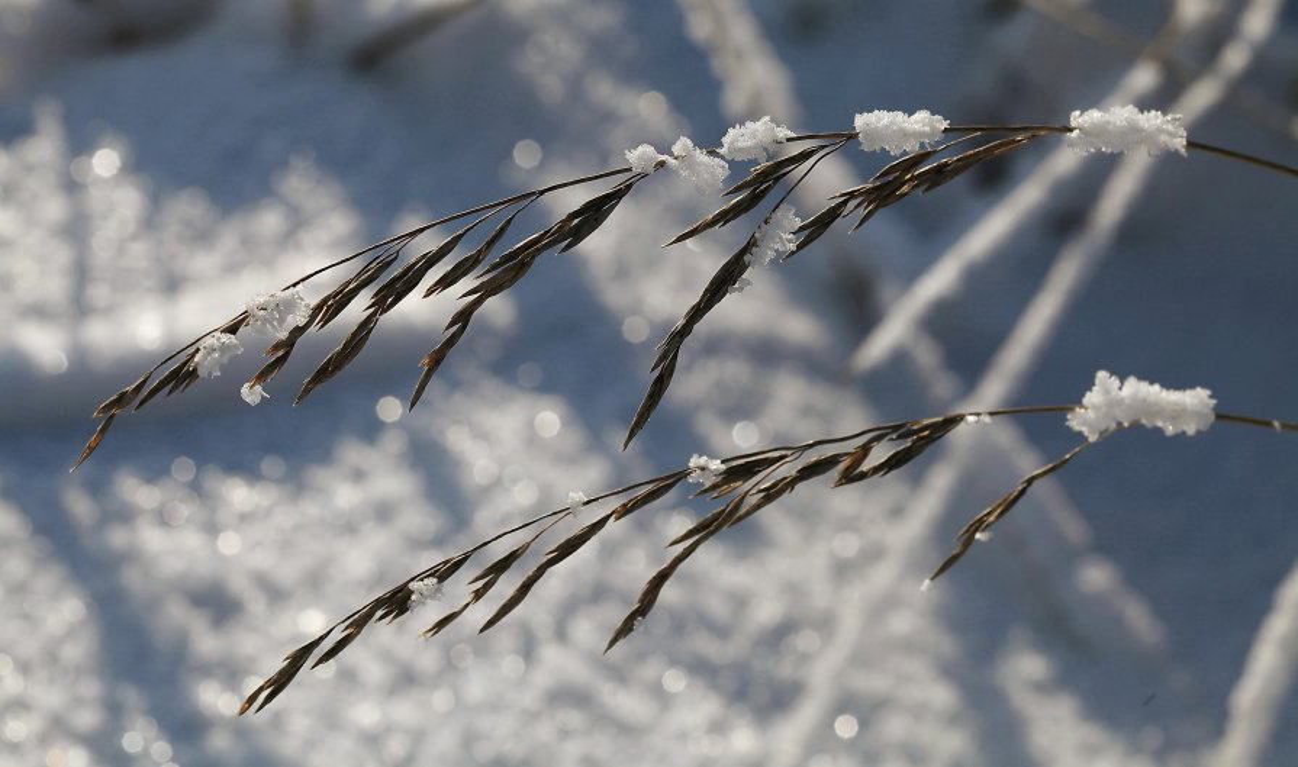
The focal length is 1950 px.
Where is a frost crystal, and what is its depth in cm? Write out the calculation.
Position in the image: (1142, 408)
Edge pixels: (1069, 413), (1211, 408)
Size in the image = √((1211 − 1069)² + (413 − 408)²) = 142 px
True size ≈ 1.5 cm
Depth = focal length × true size ÷ size in the image = 1950 × 1.5 ÷ 142 = 20.6 cm
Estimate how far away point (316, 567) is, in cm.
30.3
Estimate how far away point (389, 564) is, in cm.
30.4
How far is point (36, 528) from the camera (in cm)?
30.5
